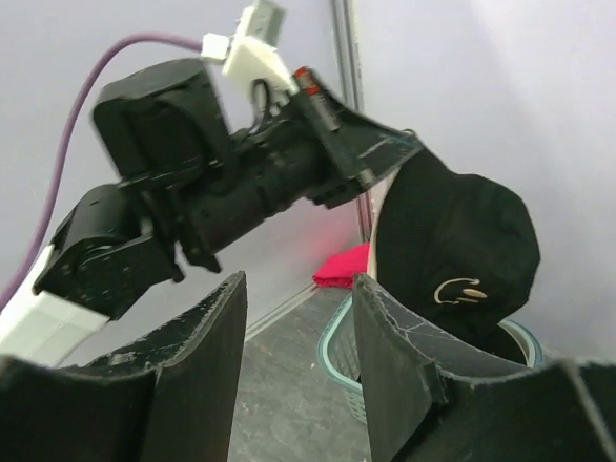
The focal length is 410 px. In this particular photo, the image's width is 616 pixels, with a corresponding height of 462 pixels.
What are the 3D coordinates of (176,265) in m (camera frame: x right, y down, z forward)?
(-0.086, 0.022, 0.265)

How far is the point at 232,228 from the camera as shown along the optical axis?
271 mm

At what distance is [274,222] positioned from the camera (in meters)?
0.895

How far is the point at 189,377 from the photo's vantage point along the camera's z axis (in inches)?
2.81

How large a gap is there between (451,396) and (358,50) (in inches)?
32.75

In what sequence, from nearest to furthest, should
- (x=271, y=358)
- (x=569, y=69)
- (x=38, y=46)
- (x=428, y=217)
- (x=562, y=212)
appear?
(x=428, y=217), (x=569, y=69), (x=38, y=46), (x=562, y=212), (x=271, y=358)

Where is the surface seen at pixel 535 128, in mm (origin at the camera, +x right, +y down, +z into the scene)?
(311, -140, 562)

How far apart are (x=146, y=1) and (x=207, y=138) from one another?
0.489 meters

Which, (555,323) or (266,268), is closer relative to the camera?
(555,323)

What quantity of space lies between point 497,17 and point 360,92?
340 millimetres

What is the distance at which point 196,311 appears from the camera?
104 millimetres

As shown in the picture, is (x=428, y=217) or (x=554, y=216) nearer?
(x=428, y=217)

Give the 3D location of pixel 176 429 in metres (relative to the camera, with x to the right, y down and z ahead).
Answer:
(-0.022, 0.032, 0.066)

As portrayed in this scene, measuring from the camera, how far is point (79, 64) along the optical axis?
57.3 cm

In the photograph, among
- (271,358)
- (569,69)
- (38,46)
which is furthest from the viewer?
(271,358)

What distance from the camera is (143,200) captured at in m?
0.249

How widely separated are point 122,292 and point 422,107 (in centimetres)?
61.5

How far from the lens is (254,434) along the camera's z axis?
720mm

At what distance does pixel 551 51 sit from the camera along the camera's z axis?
0.501 metres

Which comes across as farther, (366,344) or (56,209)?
(56,209)

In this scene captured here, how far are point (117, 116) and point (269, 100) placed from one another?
0.114m

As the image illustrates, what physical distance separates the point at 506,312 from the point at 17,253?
67.6 centimetres

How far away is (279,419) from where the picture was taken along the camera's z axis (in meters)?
0.735
